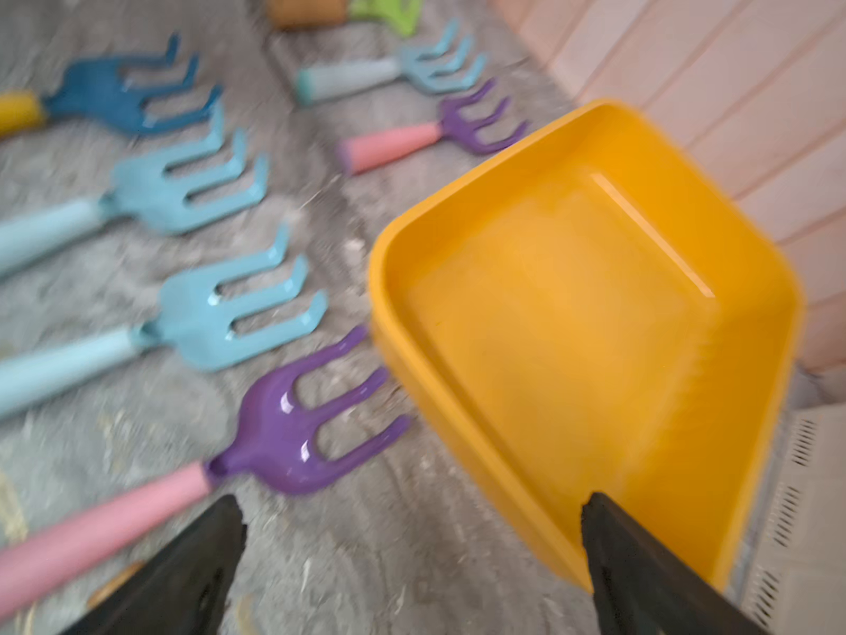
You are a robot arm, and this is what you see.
Report the horizontal and vertical correction that brings the gripper in line with the hand rake at (18, 234). Tell me briefly. The move is 252 millimeters left and 30 millimeters up.
Distance from the jaw tips to the glossy yellow plastic storage box at (589, 307) along the approach axis? Tell me briefly. About 222 millimeters.
In the direction the gripper is pointing, how far off is the hand rake at (18, 234)? Tell me briefly. The hand rake at (18, 234) is 155 millimeters ahead.
How far to the left or right of where the gripper is pointing is the glossy yellow plastic storage box at (589, 307)? Tell me briefly. Close to 152 millimeters right.
